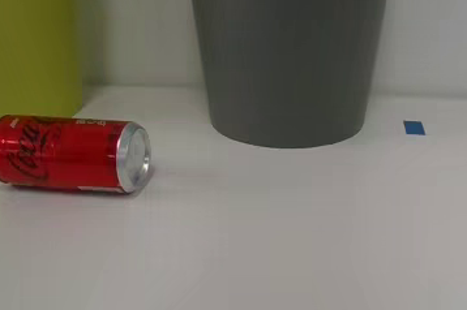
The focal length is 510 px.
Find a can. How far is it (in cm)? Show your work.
Pixel: (43, 153)
Edge pixels: (65, 189), (69, 119)
Size in pixels = √((69 − 65)² + (189 − 119)²) = 70 px
True size ≈ 5.1 cm
Distance from the camera = focal length × true size ÷ size in pixels = 510 × 5.1 ÷ 70 = 37.2 cm
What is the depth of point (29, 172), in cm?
36.3
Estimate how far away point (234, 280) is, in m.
0.297
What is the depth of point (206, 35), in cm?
44.8
